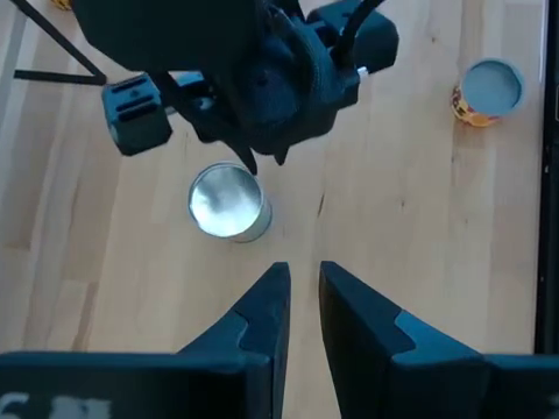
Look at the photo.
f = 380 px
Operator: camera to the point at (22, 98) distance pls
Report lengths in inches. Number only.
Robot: 18.1
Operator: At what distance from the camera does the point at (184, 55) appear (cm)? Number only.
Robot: 13.7
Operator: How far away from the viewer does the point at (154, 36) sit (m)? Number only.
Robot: 0.127
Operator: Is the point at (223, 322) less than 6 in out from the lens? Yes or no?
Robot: yes
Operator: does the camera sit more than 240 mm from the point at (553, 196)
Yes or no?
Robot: yes
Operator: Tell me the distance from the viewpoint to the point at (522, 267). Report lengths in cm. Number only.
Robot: 40.8
